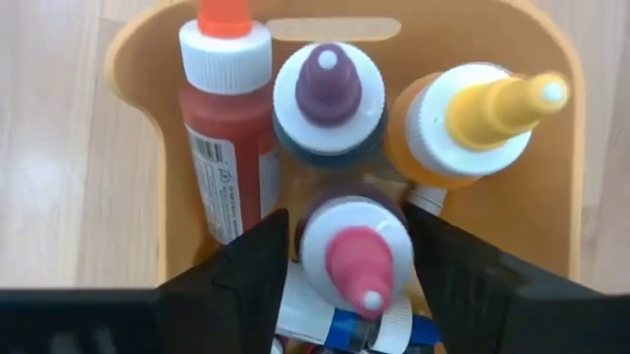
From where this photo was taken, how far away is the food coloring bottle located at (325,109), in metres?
0.075 metres

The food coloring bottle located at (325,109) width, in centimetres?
2.8 centimetres

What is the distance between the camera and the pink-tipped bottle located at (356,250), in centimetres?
7.4 centimetres

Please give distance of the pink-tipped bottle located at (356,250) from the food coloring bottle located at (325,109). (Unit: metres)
0.033 metres

